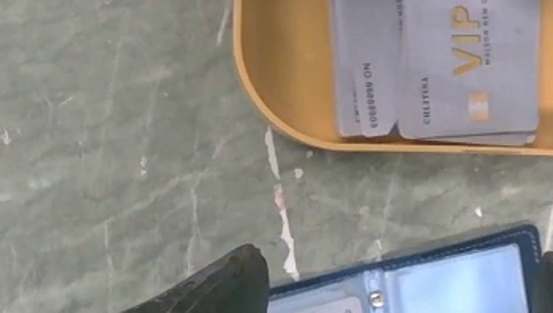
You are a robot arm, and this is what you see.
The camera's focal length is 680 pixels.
**How far apart are point (384, 155) and point (225, 43) in real space, point to point?
A: 0.42m
B: 0.08m
C: 0.14m
D: 0.24m**
B: 0.08m

**What's the distance from my viewpoint to point (62, 228)?
A: 0.16m
B: 0.27m
C: 0.46m**
B: 0.27m

**the depth at point (397, 84)?
A: 0.18m
B: 0.53m
C: 0.37m
D: 0.26m**
D: 0.26m

**How far off is point (293, 230) from whoever took this picture?
A: 0.28m
B: 0.64m
C: 0.42m**
A: 0.28m

**From this vantage point, how far off is point (384, 155)?
A: 0.13m
B: 0.29m
C: 0.62m**
B: 0.29m

